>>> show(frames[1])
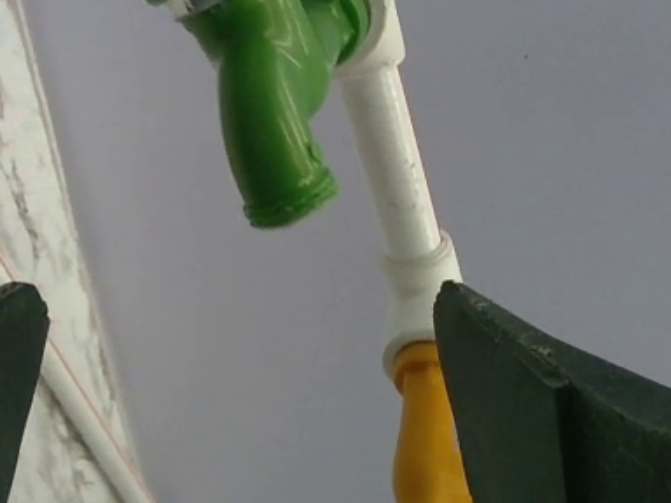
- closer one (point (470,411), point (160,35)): point (470,411)
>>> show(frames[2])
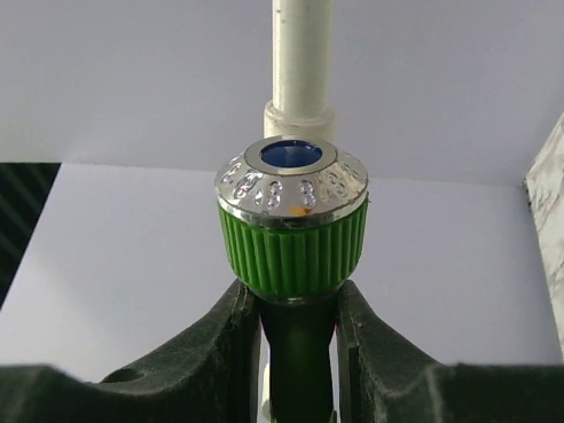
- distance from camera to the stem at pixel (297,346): 118 mm
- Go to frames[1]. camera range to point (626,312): 661 mm
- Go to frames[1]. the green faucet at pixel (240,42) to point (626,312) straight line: 601 mm
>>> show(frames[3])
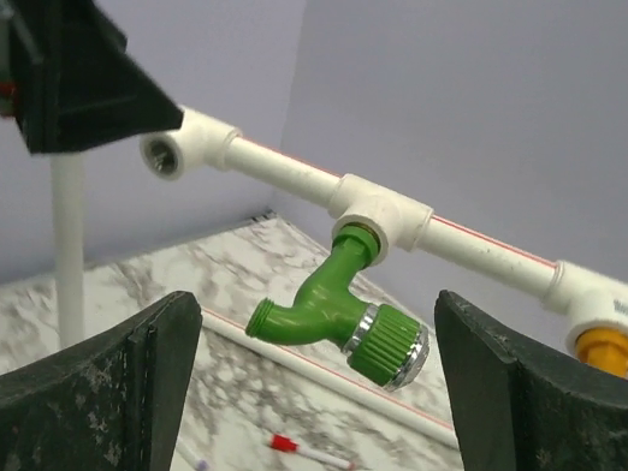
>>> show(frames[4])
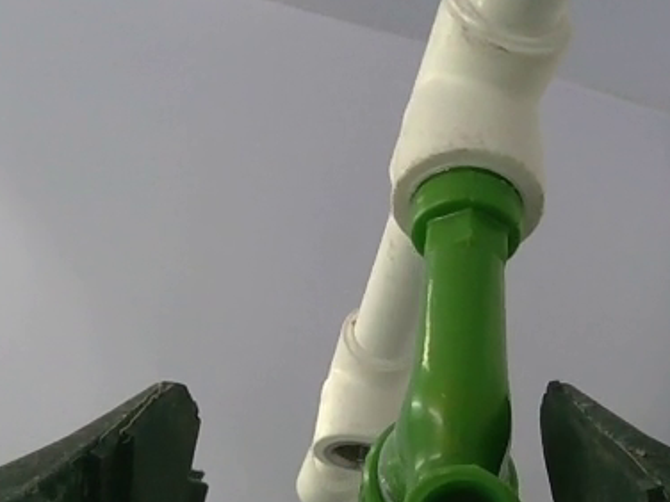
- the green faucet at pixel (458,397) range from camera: 126 mm
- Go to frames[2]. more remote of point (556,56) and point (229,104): point (229,104)
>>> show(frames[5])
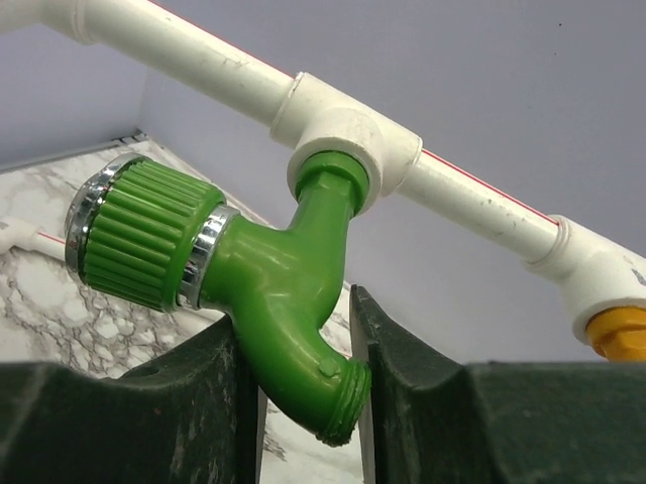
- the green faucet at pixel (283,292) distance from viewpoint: 99 mm
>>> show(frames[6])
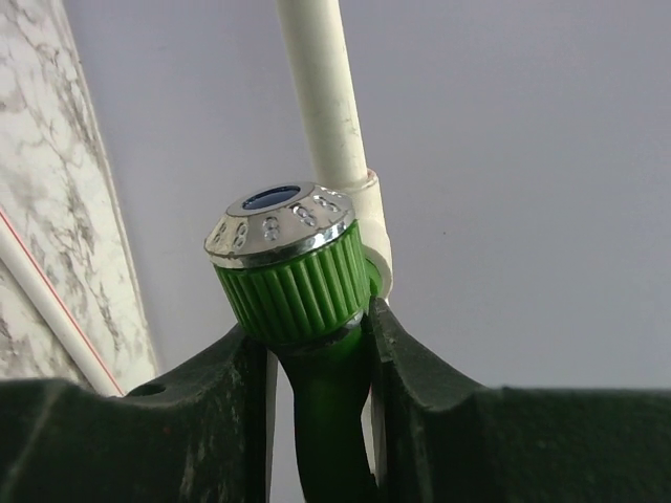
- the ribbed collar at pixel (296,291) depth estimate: 94 mm
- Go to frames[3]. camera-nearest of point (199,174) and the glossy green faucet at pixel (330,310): the glossy green faucet at pixel (330,310)
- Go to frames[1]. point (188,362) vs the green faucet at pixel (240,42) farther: point (188,362)
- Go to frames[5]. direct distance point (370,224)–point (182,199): 589 mm
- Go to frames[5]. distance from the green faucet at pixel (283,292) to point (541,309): 614 mm
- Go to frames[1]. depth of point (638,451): 71 mm
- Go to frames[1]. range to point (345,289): 714 mm
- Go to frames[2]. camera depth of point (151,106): 790 mm
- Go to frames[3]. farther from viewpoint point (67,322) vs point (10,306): point (10,306)
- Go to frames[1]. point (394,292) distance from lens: 301 mm
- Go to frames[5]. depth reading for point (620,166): 483 mm
